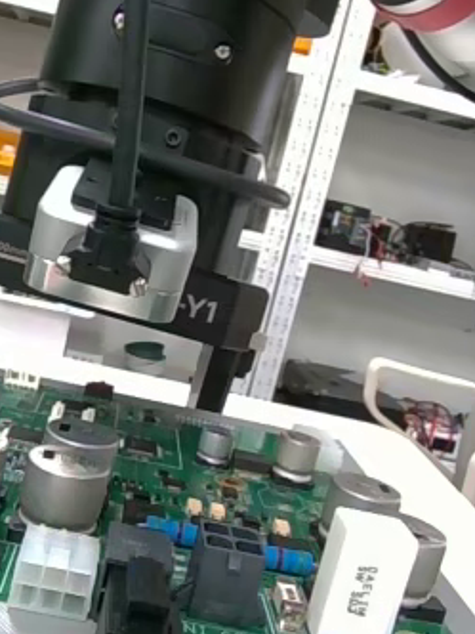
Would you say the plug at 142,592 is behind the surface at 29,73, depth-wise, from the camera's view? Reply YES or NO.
NO
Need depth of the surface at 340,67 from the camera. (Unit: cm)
about 219.4 centimetres
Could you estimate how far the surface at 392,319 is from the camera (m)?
about 2.992 metres
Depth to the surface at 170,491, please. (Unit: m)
about 0.203 metres
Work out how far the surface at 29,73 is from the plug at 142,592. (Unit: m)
about 2.715 metres
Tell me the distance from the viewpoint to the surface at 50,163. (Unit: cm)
about 24.5 centimetres
